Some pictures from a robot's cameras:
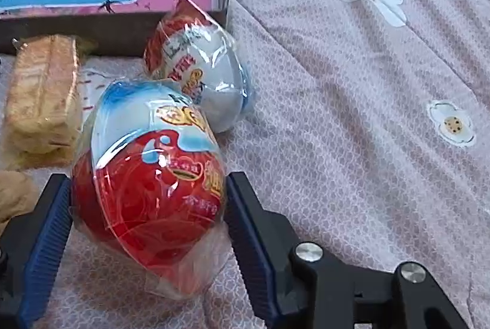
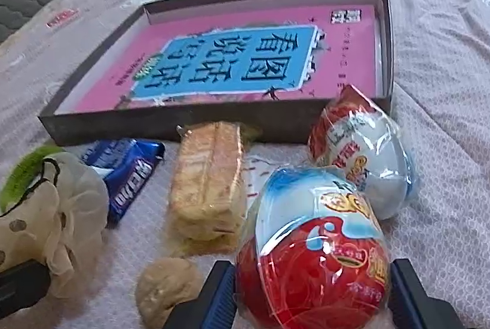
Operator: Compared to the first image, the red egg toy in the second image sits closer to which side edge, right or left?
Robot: Right
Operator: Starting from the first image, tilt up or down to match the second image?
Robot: Up
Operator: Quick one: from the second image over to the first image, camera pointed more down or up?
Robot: Down
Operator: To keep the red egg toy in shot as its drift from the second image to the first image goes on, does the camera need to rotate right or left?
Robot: Left
